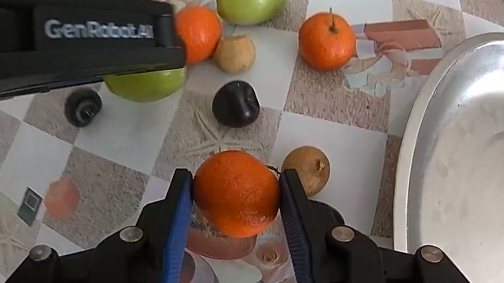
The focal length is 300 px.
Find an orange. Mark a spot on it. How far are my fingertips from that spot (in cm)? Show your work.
Where the fingertips would meet: at (234, 183), depth ≈ 12.9 cm
Orange: at (235, 191), depth ≈ 10.7 cm
Forward = object depth - fingertip depth = 10.7 - 12.9 = -2.2 cm
Right of the fingertips ≈ 0.0 cm
Down from the fingertips ≈ -0.3 cm
Straight-line distance = √(forward² + right² + down²) = √((-2.2)² + 0.0² + (-0.3)²) = 2.2 cm
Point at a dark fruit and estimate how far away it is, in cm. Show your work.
Location: (235, 104)
Opposite edges: (212, 112), (256, 97)
Size in pixels = √((256 - 212)² + (112 - 97)²) = 46 px
Actual size ≈ 2.7 cm
Depth = focal length · actual size / size in pixels = 300 · 2.7 / 46 = 17.6 cm
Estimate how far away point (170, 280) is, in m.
0.069
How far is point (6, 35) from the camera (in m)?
0.046
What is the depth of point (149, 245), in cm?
7.4
